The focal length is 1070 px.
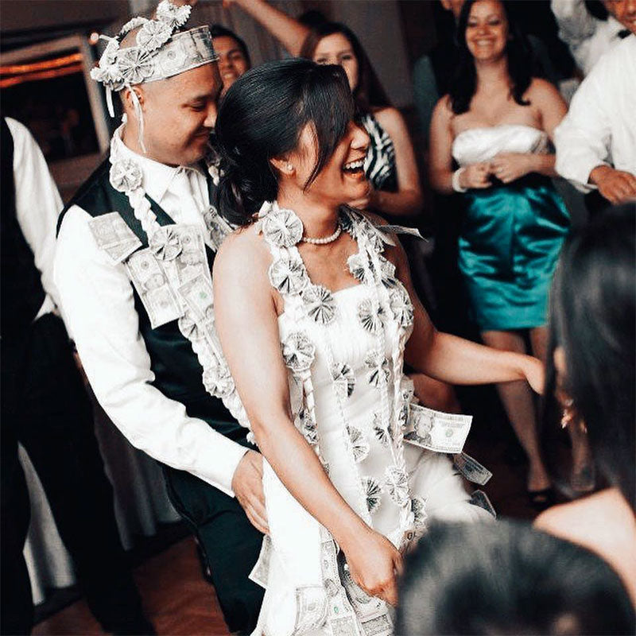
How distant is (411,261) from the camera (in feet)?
13.4

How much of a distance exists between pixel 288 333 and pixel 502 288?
215 centimetres

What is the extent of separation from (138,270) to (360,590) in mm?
810

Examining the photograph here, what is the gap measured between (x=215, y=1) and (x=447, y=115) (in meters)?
1.67

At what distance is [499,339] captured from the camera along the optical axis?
3.94 m

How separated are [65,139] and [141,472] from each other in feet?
5.18

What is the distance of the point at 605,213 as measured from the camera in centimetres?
118

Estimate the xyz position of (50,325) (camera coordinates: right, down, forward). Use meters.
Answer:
(-0.84, 0.02, 3.36)

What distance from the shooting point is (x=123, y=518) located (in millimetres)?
4234

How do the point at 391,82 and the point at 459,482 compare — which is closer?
the point at 459,482

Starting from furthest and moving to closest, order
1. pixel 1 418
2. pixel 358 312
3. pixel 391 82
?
pixel 391 82 → pixel 1 418 → pixel 358 312

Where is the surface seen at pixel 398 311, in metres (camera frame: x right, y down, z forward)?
(0.15, -0.01, 1.97)

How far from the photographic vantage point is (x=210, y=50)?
2.33 m

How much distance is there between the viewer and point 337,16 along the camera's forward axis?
227 inches

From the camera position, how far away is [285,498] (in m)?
2.00

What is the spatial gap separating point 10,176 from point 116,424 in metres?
1.20

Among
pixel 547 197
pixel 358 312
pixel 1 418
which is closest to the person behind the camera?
pixel 358 312

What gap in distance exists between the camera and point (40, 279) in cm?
335

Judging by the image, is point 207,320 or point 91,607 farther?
point 91,607

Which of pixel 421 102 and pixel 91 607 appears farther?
pixel 421 102

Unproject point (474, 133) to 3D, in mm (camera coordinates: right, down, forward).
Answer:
(568, -669, 3875)

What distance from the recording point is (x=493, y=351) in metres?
2.06

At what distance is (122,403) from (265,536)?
0.42m
